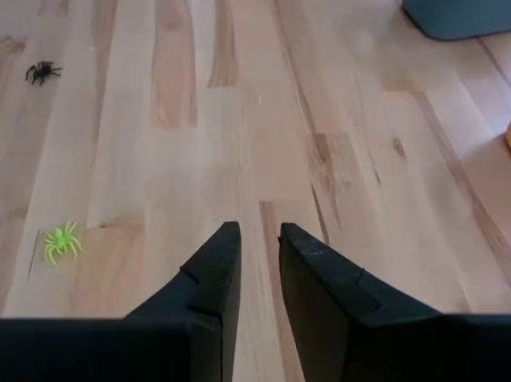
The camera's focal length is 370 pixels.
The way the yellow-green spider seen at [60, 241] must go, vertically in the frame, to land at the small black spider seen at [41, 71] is up.
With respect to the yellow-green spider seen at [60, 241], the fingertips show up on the right side of the frame.
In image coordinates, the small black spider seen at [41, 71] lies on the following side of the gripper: left.
